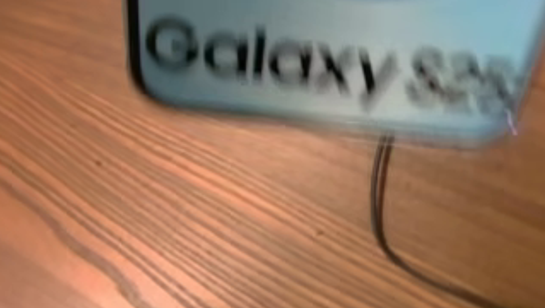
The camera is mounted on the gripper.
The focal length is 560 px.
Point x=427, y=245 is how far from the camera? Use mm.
334 millimeters
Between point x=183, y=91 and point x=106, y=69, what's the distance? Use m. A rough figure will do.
0.40 meters
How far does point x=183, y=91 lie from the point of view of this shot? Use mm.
95 millimeters
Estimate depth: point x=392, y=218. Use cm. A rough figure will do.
35 centimeters
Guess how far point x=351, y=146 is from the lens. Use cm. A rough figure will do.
36 centimeters
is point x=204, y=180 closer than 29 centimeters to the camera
No
